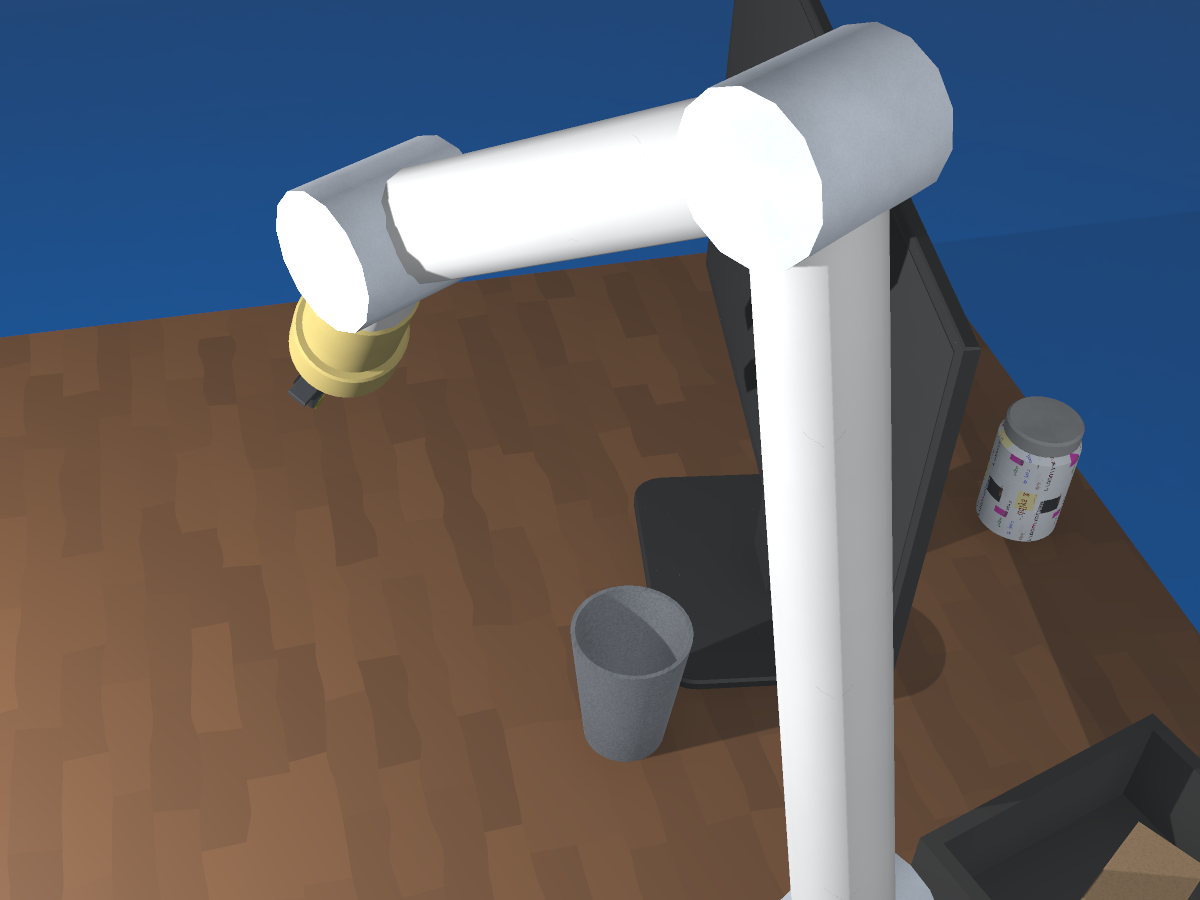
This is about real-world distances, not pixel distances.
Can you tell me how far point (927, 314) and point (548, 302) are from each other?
75.6cm

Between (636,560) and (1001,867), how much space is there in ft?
1.19

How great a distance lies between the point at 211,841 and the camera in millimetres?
963

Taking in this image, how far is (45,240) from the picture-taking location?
2986 mm

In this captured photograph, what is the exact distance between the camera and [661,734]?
1.02 meters

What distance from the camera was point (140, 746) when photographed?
3.336 feet

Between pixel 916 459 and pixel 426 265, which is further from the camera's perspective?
pixel 916 459

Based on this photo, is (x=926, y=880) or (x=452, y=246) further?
(x=926, y=880)

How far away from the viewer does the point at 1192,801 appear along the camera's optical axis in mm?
957

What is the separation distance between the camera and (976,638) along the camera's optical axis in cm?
112.1

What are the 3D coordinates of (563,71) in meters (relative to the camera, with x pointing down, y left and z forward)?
(-0.932, 0.090, 3.607)

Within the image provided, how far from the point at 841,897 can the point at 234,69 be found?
10.556 feet

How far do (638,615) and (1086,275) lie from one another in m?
2.30

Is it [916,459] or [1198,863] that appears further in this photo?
[1198,863]

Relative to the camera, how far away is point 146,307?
2833 mm

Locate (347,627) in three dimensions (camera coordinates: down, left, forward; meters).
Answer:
(0.134, 0.190, 1.104)

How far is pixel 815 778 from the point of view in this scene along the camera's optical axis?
671mm

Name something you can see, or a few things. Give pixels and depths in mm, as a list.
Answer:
- cup (630, 648): 1034 mm
